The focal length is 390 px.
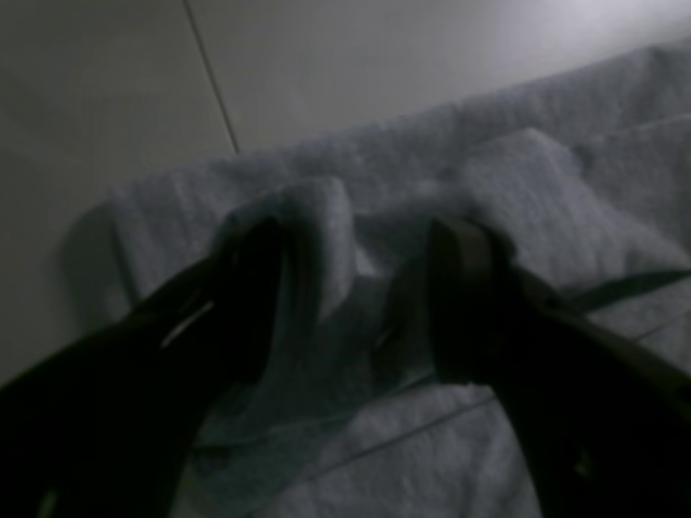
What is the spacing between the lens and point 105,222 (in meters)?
0.123

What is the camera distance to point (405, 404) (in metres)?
0.129

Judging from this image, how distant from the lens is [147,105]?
0.412 ft

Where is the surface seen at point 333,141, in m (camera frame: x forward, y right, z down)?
(0.128, -0.004, -0.038)

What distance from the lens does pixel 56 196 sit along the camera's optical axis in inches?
4.78

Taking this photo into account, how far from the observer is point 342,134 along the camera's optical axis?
12.9cm

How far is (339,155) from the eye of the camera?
126mm

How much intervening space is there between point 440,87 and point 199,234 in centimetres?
9.9

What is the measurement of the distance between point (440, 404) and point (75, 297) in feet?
0.395

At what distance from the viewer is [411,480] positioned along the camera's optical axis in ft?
0.422

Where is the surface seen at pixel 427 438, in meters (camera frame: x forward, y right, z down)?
(0.130, 0.028, 0.061)

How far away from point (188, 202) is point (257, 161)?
0.081 ft

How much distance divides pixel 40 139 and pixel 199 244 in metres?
0.057

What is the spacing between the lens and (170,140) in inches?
4.99

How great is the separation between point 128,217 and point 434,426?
119 millimetres

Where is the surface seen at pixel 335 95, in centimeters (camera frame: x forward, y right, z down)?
(13.5, -0.3, -5.6)

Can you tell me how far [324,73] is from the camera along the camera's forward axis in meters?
0.135

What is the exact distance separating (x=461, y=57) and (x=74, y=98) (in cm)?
12.9
